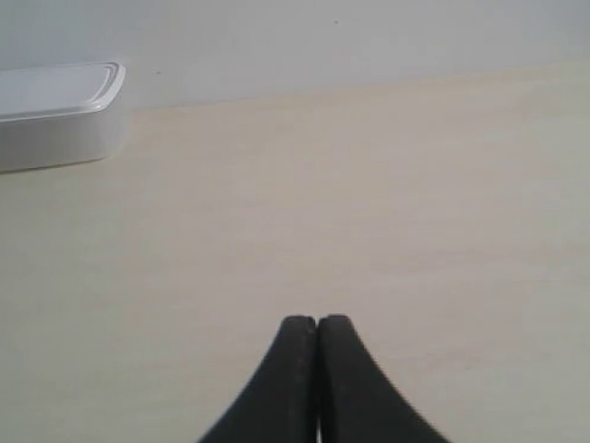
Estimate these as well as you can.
Find the distance between the spot at pixel [167, 170] and the camera. Tell me briefly.
=> 0.574 m.
depth from camera for the spot at pixel [466, 76]
Answer in a sentence.
=> That's 0.694 m.
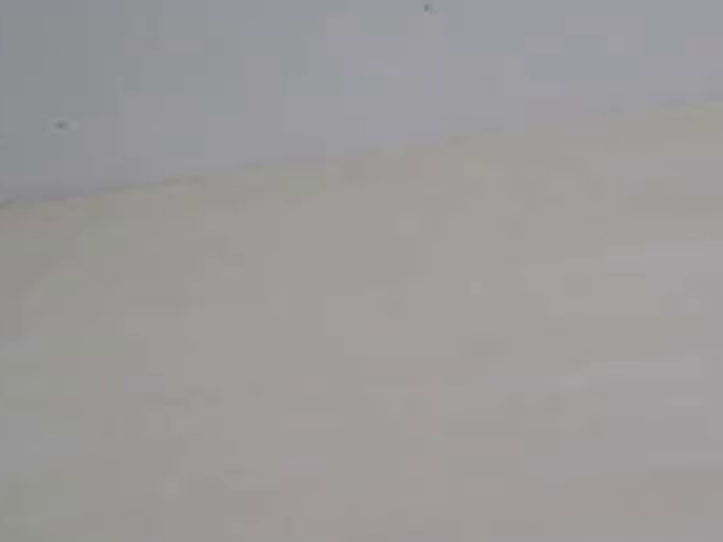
Find the distance between the spot at pixel [114, 104] and the camera. Tell me briefly.
=> 0.702 m.
depth from camera for the spot at pixel [525, 86]
Answer in a sentence.
=> That's 0.716 m.
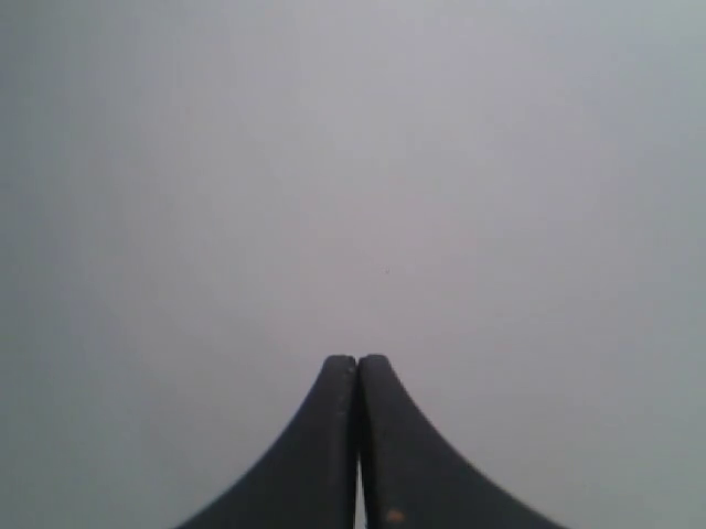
Find the distance between the spot at pixel [472, 54] and the camera. Tell me briefly.
=> 0.664 m.
depth from camera for the spot at pixel [570, 299]
Answer in a sentence.
=> That's 0.667 m.
